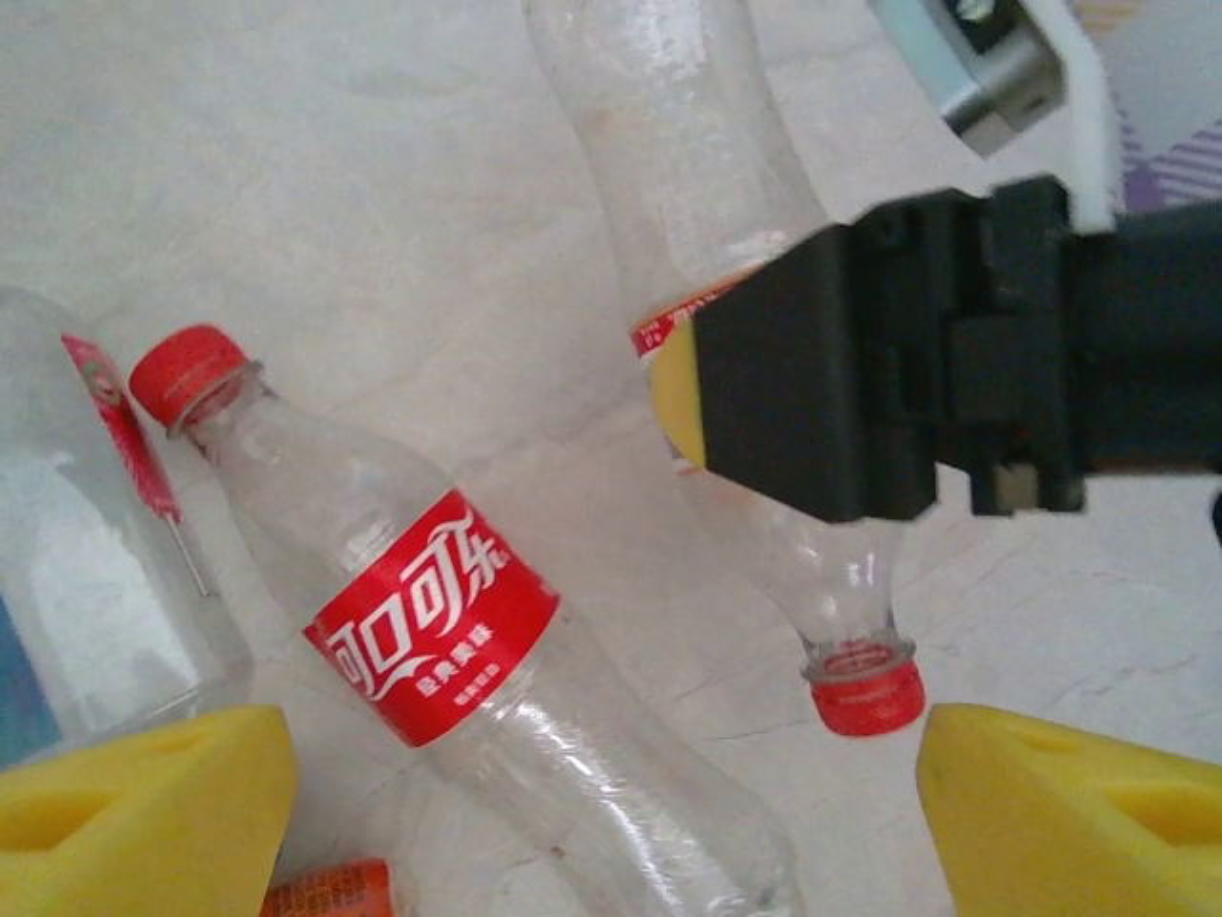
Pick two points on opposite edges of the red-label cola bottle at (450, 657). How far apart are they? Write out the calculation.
Actual size ≈ 5.5 cm
Edge pixels: (386, 719), (535, 575)
Size in the image = √((535 − 386)² + (719 − 575)²) = 207 px
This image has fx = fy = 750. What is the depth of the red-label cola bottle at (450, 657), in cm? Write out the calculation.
Depth = focal length × actual size / size in the image = 750 × 5.5 / 207 = 19.9 cm
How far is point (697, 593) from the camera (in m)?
0.288
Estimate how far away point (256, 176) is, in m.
0.265
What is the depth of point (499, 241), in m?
0.293
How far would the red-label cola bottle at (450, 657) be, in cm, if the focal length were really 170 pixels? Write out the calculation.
Depth = focal length × actual size / size in the image = 170 × 5.5 / 207 = 4.5 cm
